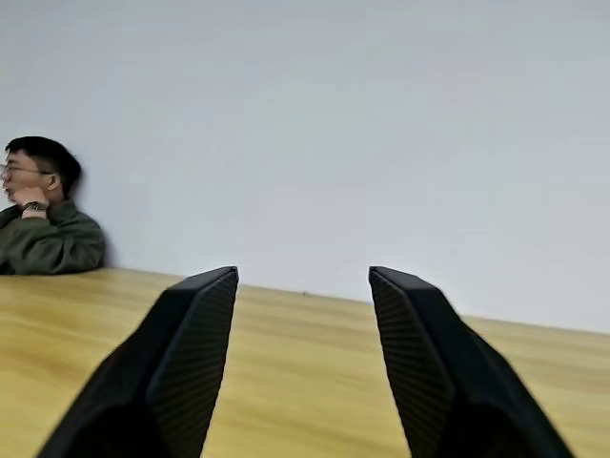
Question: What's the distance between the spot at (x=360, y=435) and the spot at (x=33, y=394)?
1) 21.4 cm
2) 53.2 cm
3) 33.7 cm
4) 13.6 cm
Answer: 3)

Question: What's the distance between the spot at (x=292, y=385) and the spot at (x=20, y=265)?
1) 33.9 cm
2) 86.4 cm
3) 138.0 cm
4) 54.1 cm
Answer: 2)

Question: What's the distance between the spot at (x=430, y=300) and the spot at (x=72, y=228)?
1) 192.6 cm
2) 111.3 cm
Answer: 2)

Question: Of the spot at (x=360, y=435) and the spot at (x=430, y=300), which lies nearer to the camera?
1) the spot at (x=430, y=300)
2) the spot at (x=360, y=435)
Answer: 1)

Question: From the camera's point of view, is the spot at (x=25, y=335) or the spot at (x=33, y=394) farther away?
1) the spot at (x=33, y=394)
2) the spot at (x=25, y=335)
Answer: 2)

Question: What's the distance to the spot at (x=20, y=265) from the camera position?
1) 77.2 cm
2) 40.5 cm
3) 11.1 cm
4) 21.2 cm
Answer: 1)

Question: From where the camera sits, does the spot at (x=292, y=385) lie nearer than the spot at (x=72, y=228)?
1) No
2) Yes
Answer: 2)

